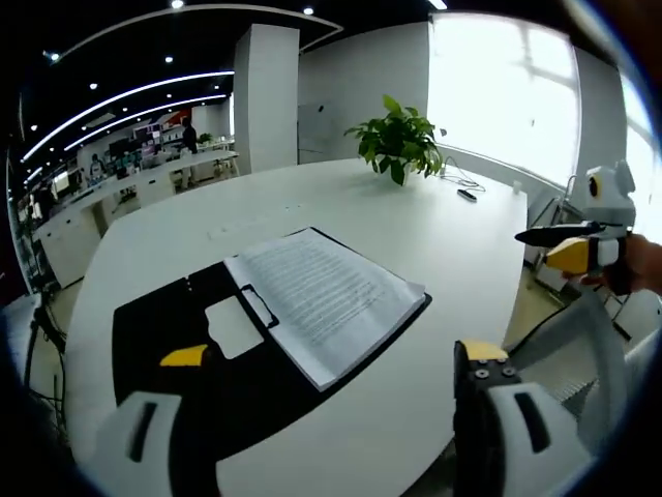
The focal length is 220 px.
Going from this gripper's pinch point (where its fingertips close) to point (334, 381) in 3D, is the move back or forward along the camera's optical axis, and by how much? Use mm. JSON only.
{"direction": "forward", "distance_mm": 91}

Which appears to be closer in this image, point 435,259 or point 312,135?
point 435,259

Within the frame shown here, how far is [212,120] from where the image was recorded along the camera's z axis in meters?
5.169

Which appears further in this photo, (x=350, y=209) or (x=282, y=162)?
(x=282, y=162)

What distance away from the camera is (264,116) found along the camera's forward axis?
2.339 metres

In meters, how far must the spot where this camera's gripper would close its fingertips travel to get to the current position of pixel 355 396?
0.130

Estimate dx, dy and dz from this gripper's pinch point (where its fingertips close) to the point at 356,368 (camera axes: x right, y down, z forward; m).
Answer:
(0.023, 0.081, 0.110)

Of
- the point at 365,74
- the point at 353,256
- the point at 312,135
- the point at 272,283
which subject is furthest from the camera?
the point at 312,135

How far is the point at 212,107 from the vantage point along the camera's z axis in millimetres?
4895

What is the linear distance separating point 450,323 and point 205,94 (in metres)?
7.325

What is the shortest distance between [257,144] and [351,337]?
2837 mm

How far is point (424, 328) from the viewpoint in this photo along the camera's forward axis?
27.1 cm

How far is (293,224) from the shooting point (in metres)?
0.534

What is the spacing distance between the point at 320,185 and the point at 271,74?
2.477 meters

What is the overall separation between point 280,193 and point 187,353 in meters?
0.717

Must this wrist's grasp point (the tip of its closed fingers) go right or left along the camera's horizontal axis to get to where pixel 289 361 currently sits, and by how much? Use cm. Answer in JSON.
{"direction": "left", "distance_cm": 5.6}

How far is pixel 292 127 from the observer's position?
2.698 m

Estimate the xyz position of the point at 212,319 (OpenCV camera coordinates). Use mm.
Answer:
(-175, 104, 270)

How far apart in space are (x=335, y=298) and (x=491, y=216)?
70.3 centimetres

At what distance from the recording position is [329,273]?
0.352 m

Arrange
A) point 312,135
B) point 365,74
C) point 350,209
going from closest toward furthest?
point 350,209, point 365,74, point 312,135

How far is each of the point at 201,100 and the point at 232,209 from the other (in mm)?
6856

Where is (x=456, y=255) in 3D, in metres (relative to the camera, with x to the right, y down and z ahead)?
(0.274, 0.016, 0.429)

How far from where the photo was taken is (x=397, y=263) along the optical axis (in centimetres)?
40.0

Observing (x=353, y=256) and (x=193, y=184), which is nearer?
(x=353, y=256)

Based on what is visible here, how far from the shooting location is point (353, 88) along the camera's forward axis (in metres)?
2.465

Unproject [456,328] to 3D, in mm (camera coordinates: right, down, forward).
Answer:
(180, 117, 265)
